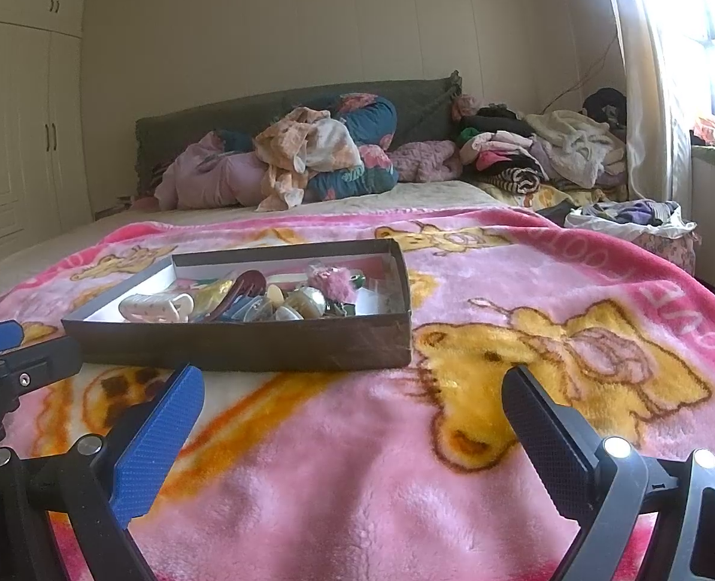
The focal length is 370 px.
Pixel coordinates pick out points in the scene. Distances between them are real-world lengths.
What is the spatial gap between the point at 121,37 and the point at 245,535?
327.1 centimetres

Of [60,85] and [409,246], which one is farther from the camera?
[60,85]

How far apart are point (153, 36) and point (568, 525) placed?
313.9 cm

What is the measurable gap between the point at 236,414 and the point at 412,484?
11.4 cm

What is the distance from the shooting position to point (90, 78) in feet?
6.650

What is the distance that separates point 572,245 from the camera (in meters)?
0.421

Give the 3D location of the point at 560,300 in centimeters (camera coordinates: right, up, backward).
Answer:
(19.2, -1.2, -31.0)

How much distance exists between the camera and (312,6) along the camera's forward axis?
190.7cm

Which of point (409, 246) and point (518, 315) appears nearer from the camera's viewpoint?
point (518, 315)

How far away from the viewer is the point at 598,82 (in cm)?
159.7

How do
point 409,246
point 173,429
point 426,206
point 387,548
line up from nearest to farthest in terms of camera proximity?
point 173,429
point 387,548
point 409,246
point 426,206

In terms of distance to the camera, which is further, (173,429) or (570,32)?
(570,32)

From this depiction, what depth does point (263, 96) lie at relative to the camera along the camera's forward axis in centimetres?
202.8

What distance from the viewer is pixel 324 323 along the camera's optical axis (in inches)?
9.14

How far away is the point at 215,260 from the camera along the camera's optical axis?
459 mm

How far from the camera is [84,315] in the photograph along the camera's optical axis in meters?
0.284

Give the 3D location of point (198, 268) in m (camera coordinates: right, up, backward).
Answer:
(-0.213, 0.027, -0.461)

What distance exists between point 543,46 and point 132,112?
3025 mm

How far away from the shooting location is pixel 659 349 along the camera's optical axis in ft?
0.671

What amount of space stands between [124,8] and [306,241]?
299.4 cm

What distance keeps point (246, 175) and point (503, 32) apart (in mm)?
1979

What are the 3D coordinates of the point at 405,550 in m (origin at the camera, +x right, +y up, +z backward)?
(0.019, -0.101, -0.116)

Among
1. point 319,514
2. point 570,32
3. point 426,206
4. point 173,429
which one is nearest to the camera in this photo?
point 173,429
